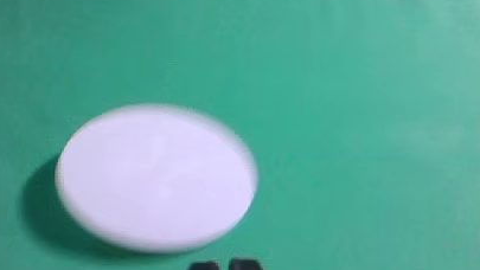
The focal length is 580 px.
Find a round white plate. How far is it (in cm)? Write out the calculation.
Location: (157, 178)
Edges: (56, 178), (256, 178)
Apparent size = 256 - 56 = 200 px
True size ≈ 11.7 cm
Distance = focal length · true size / apparent size = 580 · 11.7 / 200 = 33.9 cm
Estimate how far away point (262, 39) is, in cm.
49.9
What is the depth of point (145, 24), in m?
0.523
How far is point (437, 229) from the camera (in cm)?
32.2
